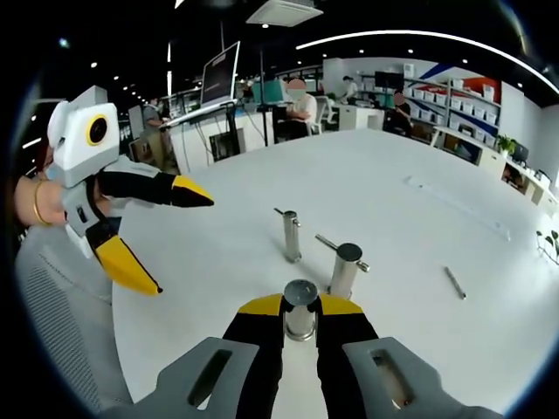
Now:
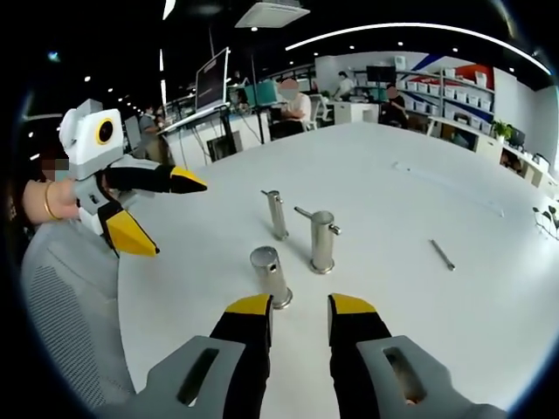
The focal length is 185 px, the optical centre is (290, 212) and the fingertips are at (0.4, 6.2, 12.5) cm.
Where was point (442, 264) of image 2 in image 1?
[455, 294]
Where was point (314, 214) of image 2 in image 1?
[339, 246]
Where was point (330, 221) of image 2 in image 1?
[358, 257]
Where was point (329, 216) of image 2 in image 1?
[358, 252]
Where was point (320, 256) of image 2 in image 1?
[340, 287]
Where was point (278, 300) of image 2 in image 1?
[300, 331]
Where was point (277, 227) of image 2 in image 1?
[290, 249]
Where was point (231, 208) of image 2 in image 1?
[236, 219]
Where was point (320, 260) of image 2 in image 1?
[339, 290]
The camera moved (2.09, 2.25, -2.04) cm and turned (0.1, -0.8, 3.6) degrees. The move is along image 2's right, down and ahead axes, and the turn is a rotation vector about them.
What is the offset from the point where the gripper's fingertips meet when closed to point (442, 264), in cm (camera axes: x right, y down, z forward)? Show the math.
Match in image 1: (455, 294)
Lens distortion: too large to triangulate
Depth ≈ 15.4 cm
Right of the camera ≈ 17.6 cm
Down from the camera ≈ 6.0 cm
Offset = (right, down, depth) - fingertips = (17.6, 6.0, 15.4) - (0.4, 6.2, 12.5) = (17.2, -0.2, 2.9) cm
Between the fingers? no
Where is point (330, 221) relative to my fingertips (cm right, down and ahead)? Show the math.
Match in image 1: (358, 257)
Lens distortion: too large to triangulate
Depth ≈ 14.3 cm
Right of the camera = (x - centre x) * depth / focal length = (330 - 290) * 14.3 / 185 = 3.1 cm
Down from the camera = (y - centre y) * depth / focal length = (221 - 212) * 14.3 / 185 = 0.7 cm
Offset = (right, down, depth) - fingertips = (3.1, 0.7, 14.3) - (0.4, 6.2, 12.5) = (2.7, -5.5, 1.8) cm
Between the fingers? no
